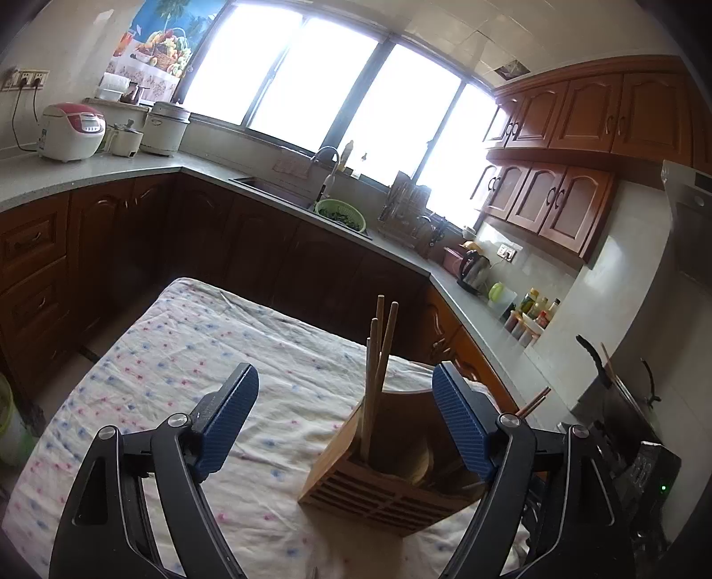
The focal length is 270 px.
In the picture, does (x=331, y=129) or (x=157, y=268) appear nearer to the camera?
(x=157, y=268)

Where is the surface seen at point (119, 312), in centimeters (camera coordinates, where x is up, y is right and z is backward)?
(-10.5, -114.3, -106.5)

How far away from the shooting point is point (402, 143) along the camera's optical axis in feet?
5.844

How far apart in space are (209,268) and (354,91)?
157.0cm

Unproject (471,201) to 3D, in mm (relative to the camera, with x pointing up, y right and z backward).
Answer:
(641, 916, -1727)

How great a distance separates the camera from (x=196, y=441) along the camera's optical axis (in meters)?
0.067

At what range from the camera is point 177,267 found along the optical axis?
52.73 inches

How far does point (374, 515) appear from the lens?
8.38 inches

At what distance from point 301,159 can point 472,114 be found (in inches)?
55.41

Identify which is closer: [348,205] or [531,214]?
[531,214]

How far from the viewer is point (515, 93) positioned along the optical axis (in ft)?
4.026

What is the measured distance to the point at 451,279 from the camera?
4.952ft

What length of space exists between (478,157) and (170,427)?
2265 mm

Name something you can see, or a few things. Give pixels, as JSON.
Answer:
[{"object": "holder", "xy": [392, 472]}]

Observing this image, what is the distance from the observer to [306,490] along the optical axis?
0.223 metres

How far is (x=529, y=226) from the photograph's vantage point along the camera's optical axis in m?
1.095

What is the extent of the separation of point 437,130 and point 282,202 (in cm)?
136.6

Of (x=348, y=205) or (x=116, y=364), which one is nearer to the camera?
(x=116, y=364)
